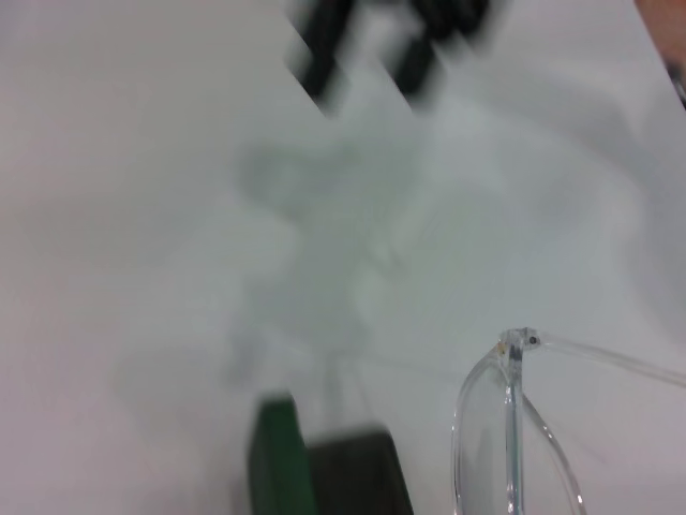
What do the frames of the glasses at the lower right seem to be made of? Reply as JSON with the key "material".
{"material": "clear plastic"}
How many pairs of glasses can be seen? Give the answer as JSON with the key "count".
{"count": 1}
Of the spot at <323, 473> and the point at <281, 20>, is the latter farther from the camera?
yes
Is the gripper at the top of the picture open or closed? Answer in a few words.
Open, with a gap between fingers
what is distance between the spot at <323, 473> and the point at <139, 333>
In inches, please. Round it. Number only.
7
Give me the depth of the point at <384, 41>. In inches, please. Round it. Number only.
25
